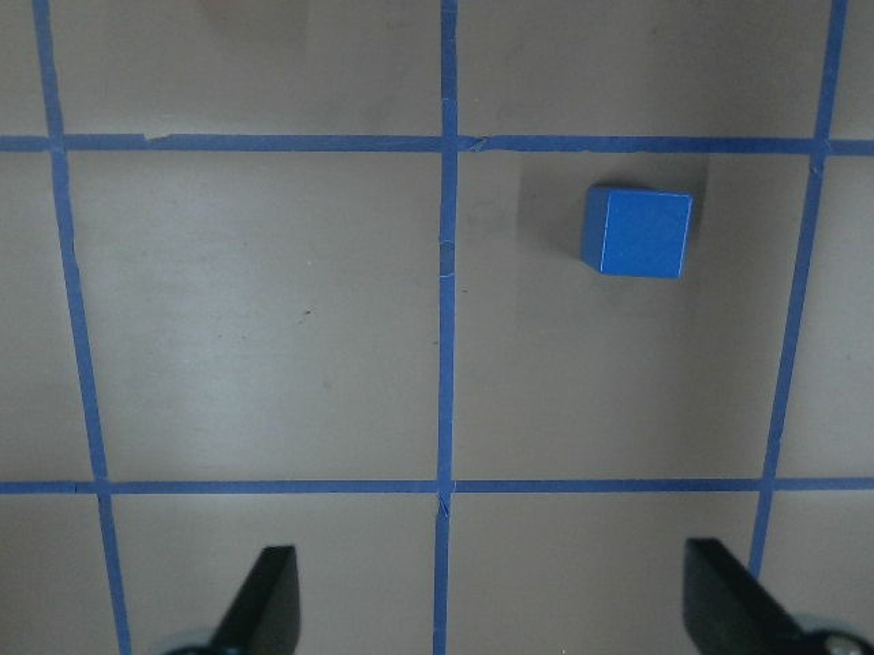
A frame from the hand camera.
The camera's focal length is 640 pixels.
Q1. How far does the camera sit from the blue block?
A1. 37.0 cm

Q2. Shift the hand to face the blue block: how much over and up or down?
A2. Right: 10.1 cm, up: 9.0 cm

